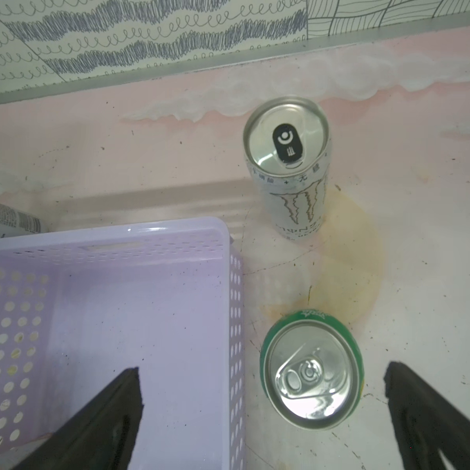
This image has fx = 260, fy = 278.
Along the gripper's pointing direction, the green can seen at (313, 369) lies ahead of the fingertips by 0.041 m.
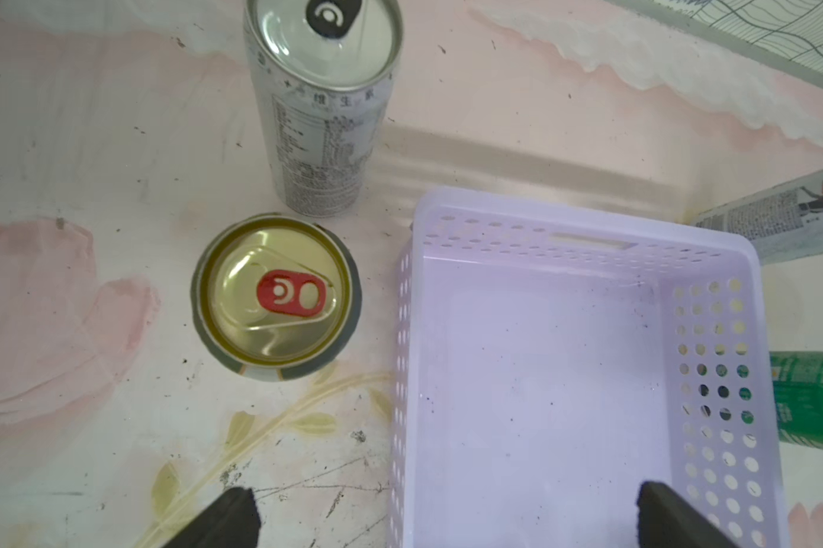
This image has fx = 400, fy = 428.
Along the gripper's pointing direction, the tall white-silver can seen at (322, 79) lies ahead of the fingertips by 0.091 m.
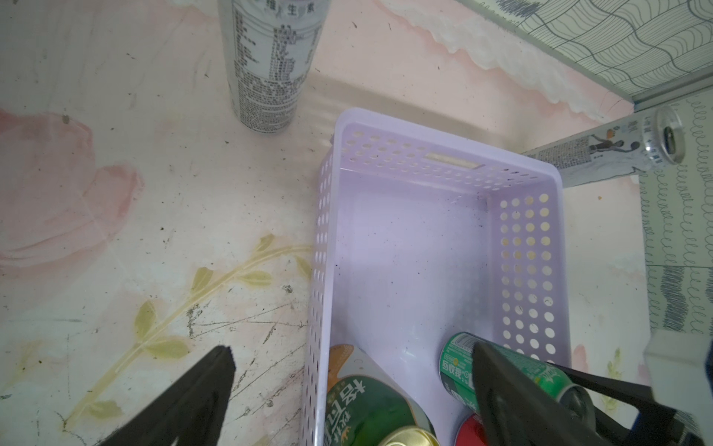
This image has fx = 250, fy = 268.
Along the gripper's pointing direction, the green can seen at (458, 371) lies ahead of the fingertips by 0.096 m.
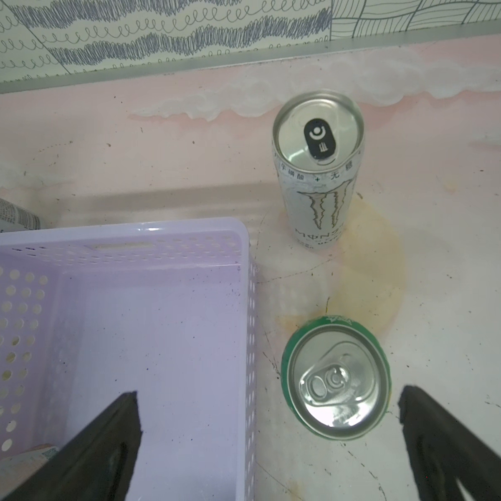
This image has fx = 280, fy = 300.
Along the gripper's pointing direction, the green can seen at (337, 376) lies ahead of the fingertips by 0.047 m.
